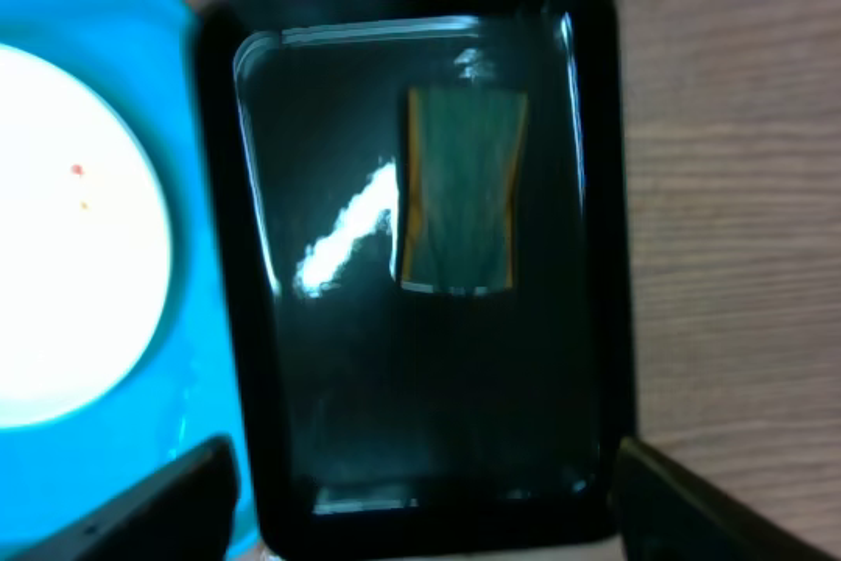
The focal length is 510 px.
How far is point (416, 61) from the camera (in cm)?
25.1
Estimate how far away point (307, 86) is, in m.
0.252
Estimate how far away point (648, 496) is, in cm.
8.0
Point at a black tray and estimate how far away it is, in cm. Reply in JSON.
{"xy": [436, 405], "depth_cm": 27.5}
